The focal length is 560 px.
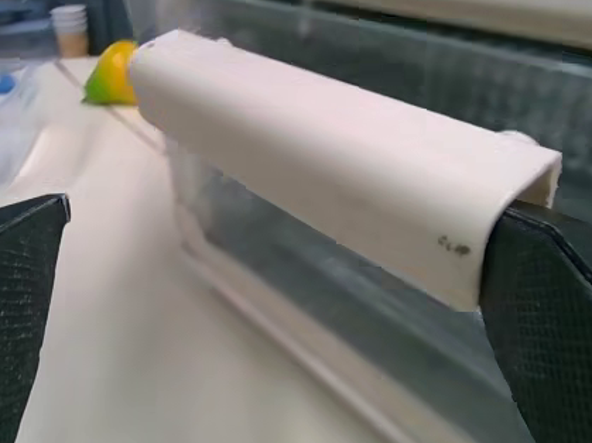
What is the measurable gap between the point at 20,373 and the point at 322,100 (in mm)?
83

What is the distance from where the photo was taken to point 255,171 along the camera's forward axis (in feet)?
0.46

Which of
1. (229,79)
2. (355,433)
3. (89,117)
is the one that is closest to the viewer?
(229,79)

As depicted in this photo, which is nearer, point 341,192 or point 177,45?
point 341,192

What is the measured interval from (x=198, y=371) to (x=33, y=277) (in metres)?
0.20

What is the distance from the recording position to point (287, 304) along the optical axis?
267 mm

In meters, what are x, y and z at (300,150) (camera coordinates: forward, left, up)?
(0.121, -0.001, 0.015)

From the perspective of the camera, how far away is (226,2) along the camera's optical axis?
0.21 metres

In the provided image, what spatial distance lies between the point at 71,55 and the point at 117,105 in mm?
497

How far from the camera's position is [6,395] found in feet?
0.24

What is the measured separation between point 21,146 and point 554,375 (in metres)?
0.47

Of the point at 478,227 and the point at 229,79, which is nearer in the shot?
the point at 478,227

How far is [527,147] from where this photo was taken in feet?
0.32

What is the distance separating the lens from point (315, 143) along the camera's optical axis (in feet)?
0.39

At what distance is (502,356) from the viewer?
3.40 inches

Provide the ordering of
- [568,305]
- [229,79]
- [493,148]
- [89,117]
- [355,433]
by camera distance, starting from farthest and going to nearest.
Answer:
[89,117] > [355,433] > [229,79] > [493,148] > [568,305]

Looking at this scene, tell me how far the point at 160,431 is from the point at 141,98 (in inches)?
5.77

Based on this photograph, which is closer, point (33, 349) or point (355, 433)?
point (33, 349)

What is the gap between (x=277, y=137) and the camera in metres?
0.13

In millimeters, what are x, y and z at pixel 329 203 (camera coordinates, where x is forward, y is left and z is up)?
(118, -7, 4)

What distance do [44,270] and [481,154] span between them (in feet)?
0.25

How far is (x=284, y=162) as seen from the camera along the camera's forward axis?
12.7 centimetres

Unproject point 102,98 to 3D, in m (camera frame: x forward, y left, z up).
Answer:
(0.592, 0.212, 0.136)
